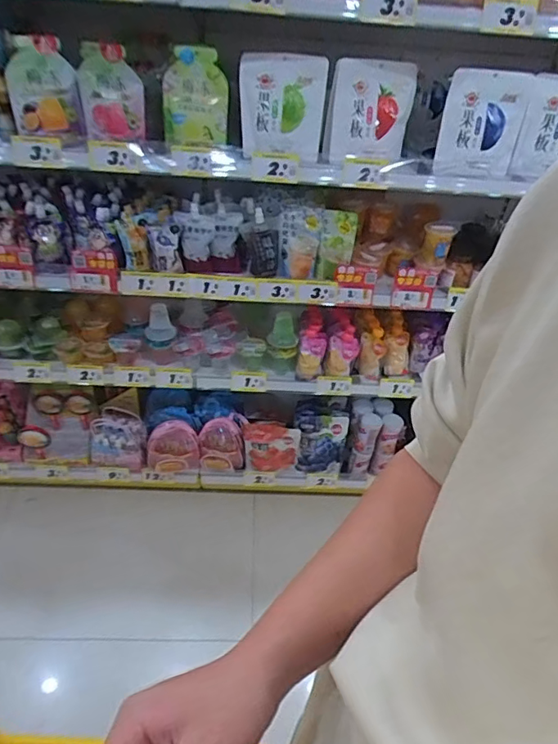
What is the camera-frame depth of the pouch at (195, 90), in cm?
106.4
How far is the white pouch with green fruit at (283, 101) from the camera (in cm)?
109.8
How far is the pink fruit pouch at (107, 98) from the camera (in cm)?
104.8
